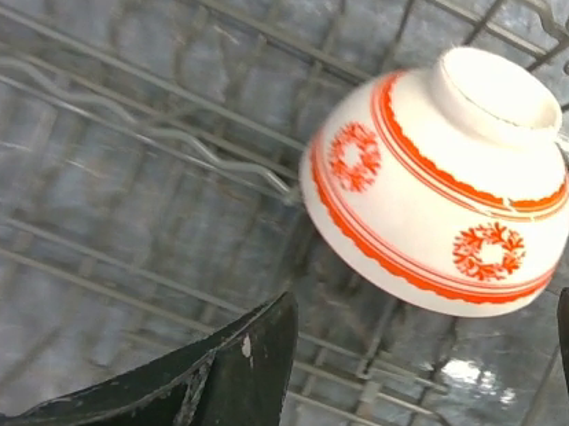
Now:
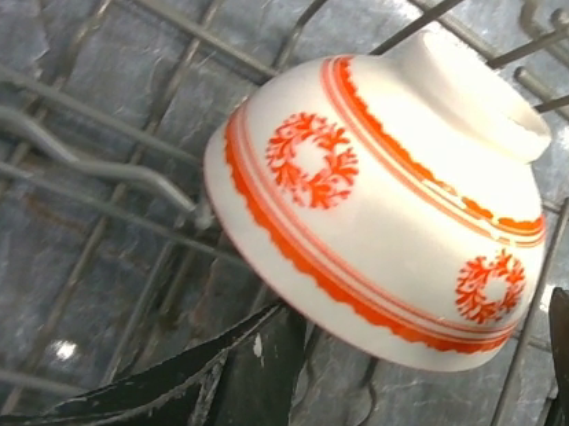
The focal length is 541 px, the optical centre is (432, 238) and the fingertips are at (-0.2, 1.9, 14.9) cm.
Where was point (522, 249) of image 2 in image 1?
[519, 223]
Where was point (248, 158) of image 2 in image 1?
[319, 156]
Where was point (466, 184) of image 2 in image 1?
[462, 173]
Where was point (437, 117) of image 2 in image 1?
[444, 121]
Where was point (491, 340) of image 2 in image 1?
[498, 294]
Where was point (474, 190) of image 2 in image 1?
[470, 177]
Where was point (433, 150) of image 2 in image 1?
[437, 147]
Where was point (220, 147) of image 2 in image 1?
[310, 147]
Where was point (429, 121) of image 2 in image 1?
[438, 124]
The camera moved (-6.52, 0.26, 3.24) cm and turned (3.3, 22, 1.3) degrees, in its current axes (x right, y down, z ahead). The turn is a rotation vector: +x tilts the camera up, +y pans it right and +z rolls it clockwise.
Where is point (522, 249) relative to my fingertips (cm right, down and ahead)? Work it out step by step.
Same point in image 1: (519, 223)
Lens distortion: small
Corrected for the turn = (519, 223) rotated by (-3.3, -22, -1.3) degrees = (308, 255)
Disparity in x = 308 − 522 = -214 px
Pixels from centre = 308 − 432 = -124 px
Depth = (focal length × move right − pixels from centre × move ahead) / disparity = (541 × (-6.52) − (-124) × 3.24) / (-214) = (-3527.32 − (-401.76)) / (-214) = -3125.56 / (-214) = 14.6 cm
Right of the camera = (x − centre x) × depth / focal length = (522 − 432) × 14.6 / 541 = 2.4 cm
Down from the camera = (y − centre y) × depth / focal length = (249 − 238) × 14.6 / 541 = 0.3 cm
From the fingertips = (right, down, depth) − fingertips = (2.4, 0.3, 14.6) − (-0.2, 1.9, 14.9) = (2.6, -1.6, -0.3) cm
Would the fingertips close on that exact spot? maybe
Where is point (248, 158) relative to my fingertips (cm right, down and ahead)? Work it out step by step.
Same point in image 1: (319, 156)
Lens distortion: small
Corrected for the turn = (319, 156) rotated by (-3.3, -22, -1.3) degrees = (70, 182)
Disparity in x = 70 − 248 = -178 px
Pixels from centre = 70 − 432 = -362 px
Depth = (focal length × move right − pixels from centre × move ahead) / disparity = (541 × (-6.52) − (-362) × 3.24) / (-178) = (-3527.32 − (-1172.88)) / (-178) = -2354.44 / (-178) = 13.2 cm
Right of the camera = (x − centre x) × depth / focal length = (248 − 432) × 13.2 / 541 = -4.5 cm
Down from the camera = (y − centre y) × depth / focal length = (158 − 238) × 13.2 / 541 = -2.0 cm
From the fingertips = (right, down, depth) − fingertips = (-4.5, -2.0, 13.2) − (-0.2, 1.9, 14.9) = (-4.3, -3.9, -1.7) cm
Would the fingertips close on that exact spot? no
